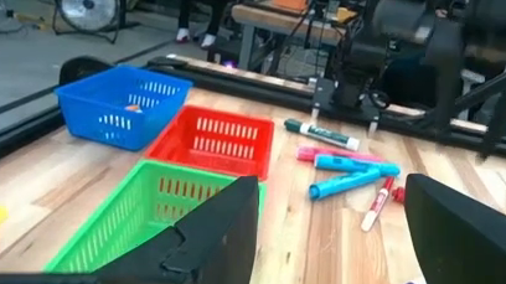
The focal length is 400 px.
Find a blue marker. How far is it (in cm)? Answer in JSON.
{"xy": [330, 187], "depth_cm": 47.1}
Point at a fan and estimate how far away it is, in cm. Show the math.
Position in the image: (88, 8)
Edge pixels: (56, 3), (116, 12)
Apparent span = sqrt((116 - 56)^2 + (12 - 3)^2) = 61 px
Real span ≈ 53.0 cm
Depth = focal length * real span / apparent span = 400 * 53.0 / 61 = 347.5 cm
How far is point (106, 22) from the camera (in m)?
3.613
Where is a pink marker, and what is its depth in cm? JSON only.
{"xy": [309, 151], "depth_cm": 56.2}
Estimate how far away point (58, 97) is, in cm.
45.4
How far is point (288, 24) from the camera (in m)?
1.885
